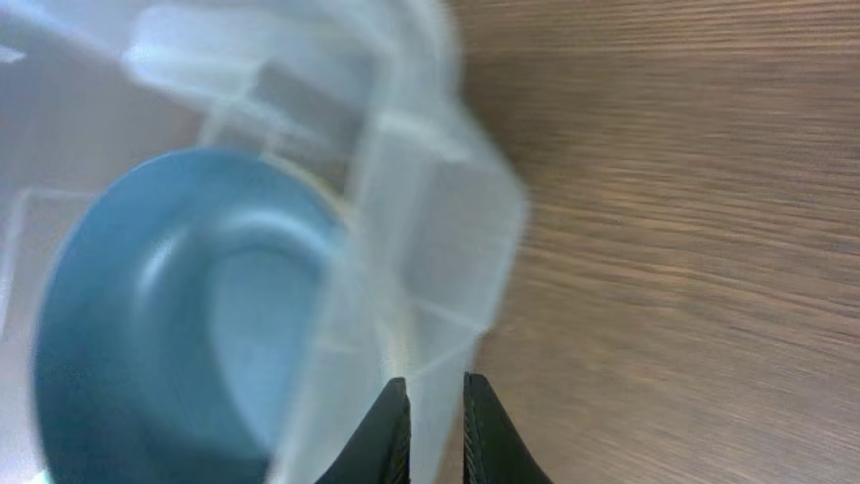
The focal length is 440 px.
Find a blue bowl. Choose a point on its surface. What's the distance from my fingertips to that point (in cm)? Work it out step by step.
Where the fingertips would meet: pixel (425, 401), depth ≈ 9.5 cm
Blue bowl: pixel (180, 303), depth ≈ 25.8 cm
Ahead = object depth − fingertip depth = 25.8 − 9.5 = 16.3 cm
Right of the fingertips ≈ -14.6 cm
Down from the fingertips ≈ 0.2 cm
Straight-line distance = √(ahead² + right² + down²) = √(16.3² + (-14.6)² + 0.2²) = 21.9 cm
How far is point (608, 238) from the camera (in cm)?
18.5
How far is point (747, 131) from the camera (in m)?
0.17
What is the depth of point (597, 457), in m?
0.18
